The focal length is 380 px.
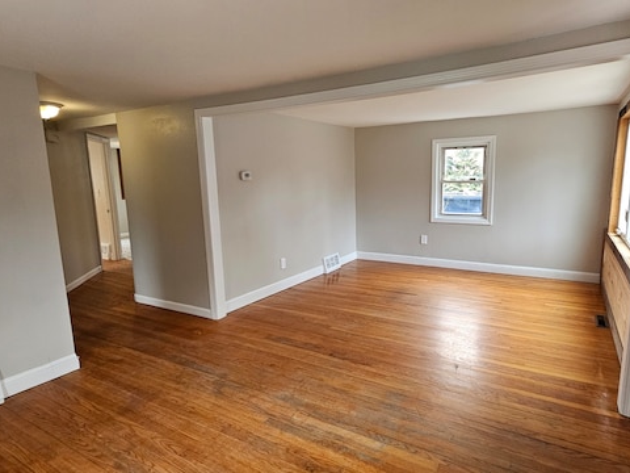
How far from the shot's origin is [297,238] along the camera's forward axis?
5092 millimetres

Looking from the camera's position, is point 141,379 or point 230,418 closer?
point 230,418

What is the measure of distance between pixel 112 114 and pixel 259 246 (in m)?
2.23

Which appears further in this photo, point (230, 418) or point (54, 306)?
point (54, 306)

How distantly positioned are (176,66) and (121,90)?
0.92 m

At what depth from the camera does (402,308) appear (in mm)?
4019

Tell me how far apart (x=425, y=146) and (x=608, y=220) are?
2.53 metres

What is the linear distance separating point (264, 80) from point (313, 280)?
9.63ft

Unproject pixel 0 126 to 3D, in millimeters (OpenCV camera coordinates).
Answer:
(-2030, -713, 2624)

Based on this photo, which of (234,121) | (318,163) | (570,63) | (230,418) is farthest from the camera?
(318,163)

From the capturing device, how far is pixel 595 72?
2.79m

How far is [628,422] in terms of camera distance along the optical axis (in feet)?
6.55

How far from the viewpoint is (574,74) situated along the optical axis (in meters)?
2.81

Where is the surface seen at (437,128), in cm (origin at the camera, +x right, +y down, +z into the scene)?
(181, -159, 542)

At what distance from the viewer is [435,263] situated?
5744mm

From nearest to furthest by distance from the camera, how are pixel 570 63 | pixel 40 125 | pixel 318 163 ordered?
1. pixel 570 63
2. pixel 40 125
3. pixel 318 163

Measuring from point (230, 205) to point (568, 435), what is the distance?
11.3ft

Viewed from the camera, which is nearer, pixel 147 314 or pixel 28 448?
pixel 28 448

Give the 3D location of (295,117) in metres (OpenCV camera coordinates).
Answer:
(-0.23, -1.53, 4.90)

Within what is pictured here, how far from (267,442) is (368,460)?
1.85ft

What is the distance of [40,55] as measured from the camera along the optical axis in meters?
2.38

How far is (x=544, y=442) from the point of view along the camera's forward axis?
1.91 meters

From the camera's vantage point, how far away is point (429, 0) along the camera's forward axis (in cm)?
164
